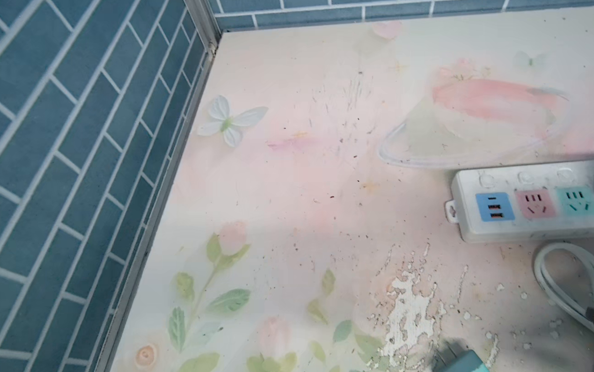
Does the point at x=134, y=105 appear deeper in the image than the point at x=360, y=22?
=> nope
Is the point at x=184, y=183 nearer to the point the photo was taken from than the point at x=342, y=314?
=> nope
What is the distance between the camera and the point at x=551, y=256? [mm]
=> about 321 millimetres
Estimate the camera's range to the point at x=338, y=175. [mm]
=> about 427 millimetres
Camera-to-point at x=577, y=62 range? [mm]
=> about 452 millimetres
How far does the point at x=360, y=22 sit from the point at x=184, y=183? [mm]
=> about 422 millimetres
